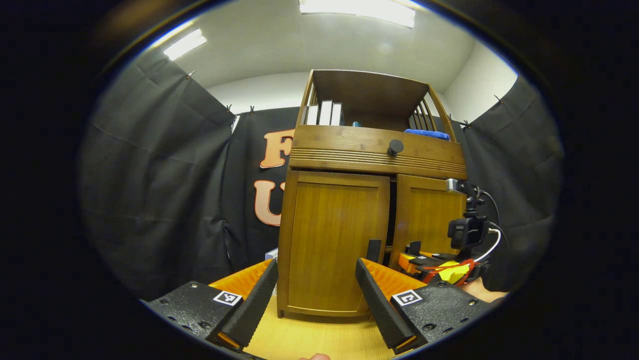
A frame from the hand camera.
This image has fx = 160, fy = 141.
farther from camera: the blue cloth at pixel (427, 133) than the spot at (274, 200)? no
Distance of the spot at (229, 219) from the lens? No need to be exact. approximately 953 millimetres
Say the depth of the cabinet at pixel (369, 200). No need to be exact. approximately 388 millimetres
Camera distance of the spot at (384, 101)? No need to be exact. approximately 725 millimetres
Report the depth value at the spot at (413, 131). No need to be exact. approximately 442 millimetres
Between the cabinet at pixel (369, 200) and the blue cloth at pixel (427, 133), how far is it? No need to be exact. approximately 330 millimetres
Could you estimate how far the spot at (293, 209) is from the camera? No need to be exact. approximately 396 millimetres
